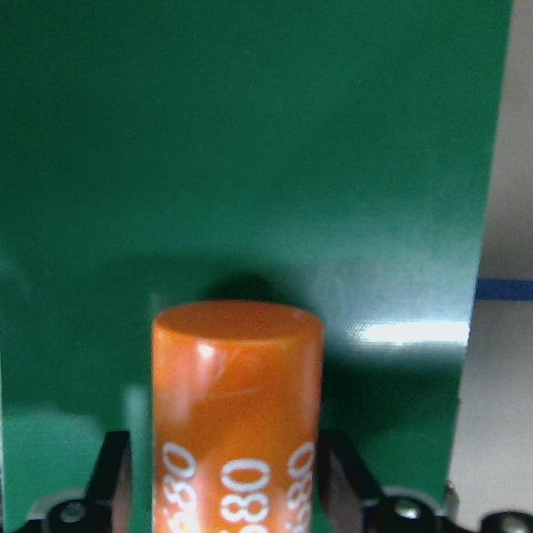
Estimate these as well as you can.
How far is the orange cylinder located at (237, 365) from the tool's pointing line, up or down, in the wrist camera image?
up: 37 millimetres
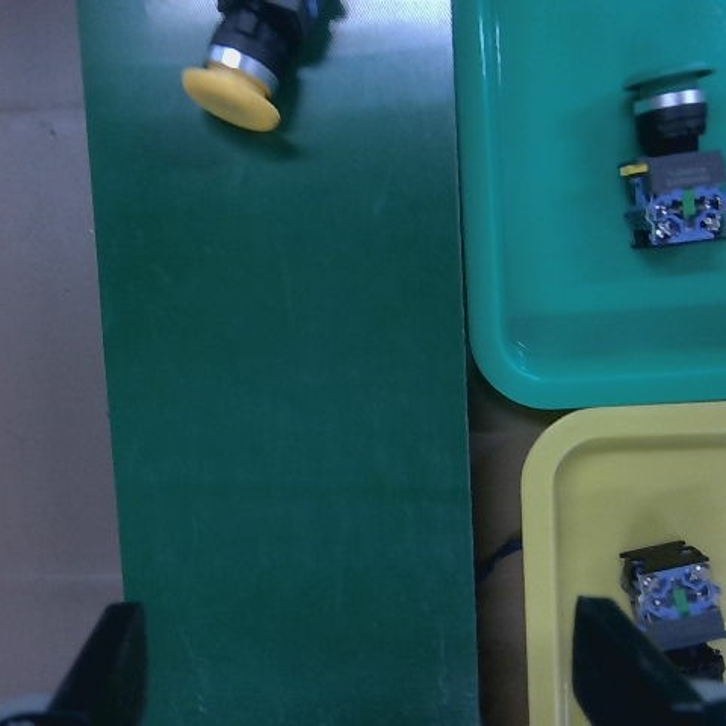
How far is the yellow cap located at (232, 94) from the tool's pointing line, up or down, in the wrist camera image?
up: 148 millimetres
